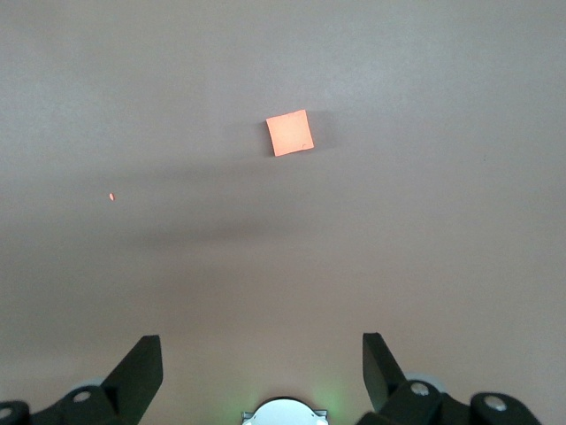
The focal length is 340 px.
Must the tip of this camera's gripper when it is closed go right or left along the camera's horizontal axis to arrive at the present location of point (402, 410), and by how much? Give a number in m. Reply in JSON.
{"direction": "right", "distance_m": 0.044}

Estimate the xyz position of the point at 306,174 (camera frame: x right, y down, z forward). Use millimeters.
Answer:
(38, -69, 609)

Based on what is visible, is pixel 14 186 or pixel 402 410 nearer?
pixel 402 410

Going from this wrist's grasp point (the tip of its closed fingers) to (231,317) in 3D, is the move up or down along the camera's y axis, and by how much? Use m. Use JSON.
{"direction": "down", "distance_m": 0.149}

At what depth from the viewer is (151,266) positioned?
0.665 meters

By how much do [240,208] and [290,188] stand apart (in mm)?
98

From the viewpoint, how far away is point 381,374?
0.118m

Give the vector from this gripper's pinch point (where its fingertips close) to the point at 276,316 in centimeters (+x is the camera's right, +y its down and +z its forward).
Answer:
(-0.7, 14.6, 52.2)

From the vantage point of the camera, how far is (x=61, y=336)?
2.343 ft

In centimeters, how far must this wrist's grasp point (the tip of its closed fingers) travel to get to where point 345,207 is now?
47.9

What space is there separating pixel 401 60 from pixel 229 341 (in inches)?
24.19

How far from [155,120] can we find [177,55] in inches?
4.52

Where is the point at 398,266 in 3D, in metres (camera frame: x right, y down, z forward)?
(0.215, 0.101, 0.650)

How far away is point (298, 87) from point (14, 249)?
2.051ft

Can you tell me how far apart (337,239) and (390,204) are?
0.116 m

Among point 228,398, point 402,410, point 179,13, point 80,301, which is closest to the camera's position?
point 402,410

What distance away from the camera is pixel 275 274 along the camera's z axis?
0.662 metres

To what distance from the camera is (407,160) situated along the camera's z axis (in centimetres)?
59.7

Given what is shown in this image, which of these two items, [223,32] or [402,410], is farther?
[223,32]

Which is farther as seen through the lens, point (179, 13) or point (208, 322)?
point (208, 322)

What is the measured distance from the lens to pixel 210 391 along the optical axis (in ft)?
2.432

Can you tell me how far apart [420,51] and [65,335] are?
2.855 ft

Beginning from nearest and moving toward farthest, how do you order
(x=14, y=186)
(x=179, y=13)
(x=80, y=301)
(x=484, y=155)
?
(x=179, y=13), (x=484, y=155), (x=14, y=186), (x=80, y=301)

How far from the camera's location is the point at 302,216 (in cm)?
62.9

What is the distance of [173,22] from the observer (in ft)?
1.796

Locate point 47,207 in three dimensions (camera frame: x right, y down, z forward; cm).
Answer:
(-44.8, -1.2, 63.8)

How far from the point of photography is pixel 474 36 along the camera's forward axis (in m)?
0.540
